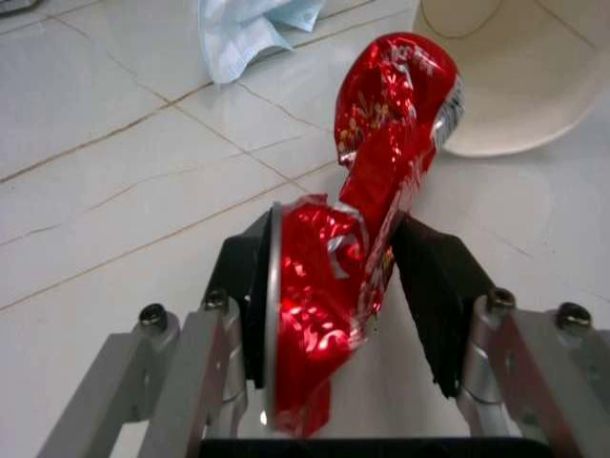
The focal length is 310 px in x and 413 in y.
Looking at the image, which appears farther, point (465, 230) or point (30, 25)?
point (30, 25)

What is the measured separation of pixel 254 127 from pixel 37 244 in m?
0.143

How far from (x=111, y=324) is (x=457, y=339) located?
148mm

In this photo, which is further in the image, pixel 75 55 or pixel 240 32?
pixel 75 55

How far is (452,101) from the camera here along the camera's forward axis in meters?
0.124

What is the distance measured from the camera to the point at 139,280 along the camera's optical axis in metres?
0.160

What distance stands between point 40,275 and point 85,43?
0.855 ft

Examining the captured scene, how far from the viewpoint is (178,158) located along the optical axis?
208mm

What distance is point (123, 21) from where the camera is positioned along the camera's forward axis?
0.359 m

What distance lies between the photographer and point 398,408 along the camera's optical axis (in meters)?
0.114

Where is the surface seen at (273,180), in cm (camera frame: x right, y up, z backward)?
(-1.7, 2.3, -18.5)

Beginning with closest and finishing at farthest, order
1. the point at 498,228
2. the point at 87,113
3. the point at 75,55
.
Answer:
the point at 498,228
the point at 87,113
the point at 75,55

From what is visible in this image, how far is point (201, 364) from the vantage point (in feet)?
0.228

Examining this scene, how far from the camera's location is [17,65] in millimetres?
332

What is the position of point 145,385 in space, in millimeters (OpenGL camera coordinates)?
(-42, -31, -82)

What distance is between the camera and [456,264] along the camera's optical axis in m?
0.099

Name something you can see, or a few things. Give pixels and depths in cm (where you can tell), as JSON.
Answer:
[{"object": "crumpled pale-blue paper", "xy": [250, 27], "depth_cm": 26.5}, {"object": "crushed red can", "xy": [372, 181], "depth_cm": 11.1}, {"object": "tipped blue-and-white paper cup", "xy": [516, 66]}]

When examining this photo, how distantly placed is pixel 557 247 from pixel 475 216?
34mm
